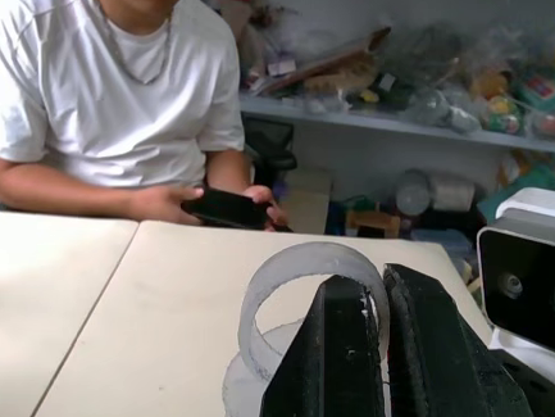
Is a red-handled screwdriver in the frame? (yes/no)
no
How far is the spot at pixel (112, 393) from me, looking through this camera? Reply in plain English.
Somewhere near 0.377 m.
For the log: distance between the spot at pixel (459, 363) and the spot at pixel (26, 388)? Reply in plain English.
About 0.389 m, straight-line.
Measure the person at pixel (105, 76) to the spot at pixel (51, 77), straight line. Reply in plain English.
Somewhere around 0.084 m.
